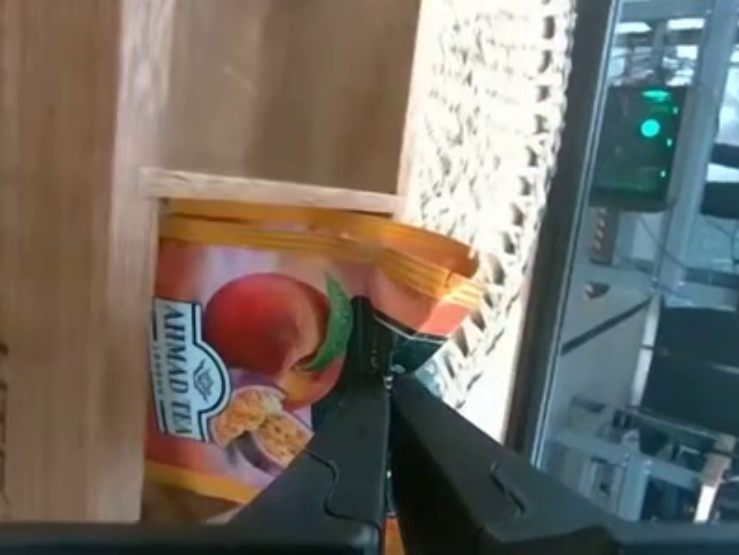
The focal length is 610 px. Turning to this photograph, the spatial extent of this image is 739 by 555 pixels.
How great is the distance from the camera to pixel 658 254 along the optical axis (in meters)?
2.647

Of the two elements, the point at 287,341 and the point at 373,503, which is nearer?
the point at 373,503

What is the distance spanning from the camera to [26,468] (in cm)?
10.6

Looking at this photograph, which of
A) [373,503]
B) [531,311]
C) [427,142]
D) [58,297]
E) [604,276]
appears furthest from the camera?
[604,276]

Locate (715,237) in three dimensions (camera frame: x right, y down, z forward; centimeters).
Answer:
(138.3, -15.9, 251.6)

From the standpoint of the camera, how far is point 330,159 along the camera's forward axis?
146 mm

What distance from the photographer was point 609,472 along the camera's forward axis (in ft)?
9.858

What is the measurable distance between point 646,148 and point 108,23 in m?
2.480

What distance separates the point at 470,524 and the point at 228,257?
0.069 metres

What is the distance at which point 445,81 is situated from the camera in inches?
9.64

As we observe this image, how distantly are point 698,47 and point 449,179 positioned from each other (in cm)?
257.5

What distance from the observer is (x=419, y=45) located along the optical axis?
13.7 cm

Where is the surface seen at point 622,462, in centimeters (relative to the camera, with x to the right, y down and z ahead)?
(120.2, 88.5, 293.9)

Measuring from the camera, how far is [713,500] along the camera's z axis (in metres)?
2.726

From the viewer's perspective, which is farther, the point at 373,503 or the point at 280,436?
the point at 280,436

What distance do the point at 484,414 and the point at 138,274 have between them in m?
0.305

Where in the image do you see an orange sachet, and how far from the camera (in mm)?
(261,373), 113 mm

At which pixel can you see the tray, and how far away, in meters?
[66, 233], 0.091 meters

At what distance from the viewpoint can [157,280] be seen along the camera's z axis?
115 mm
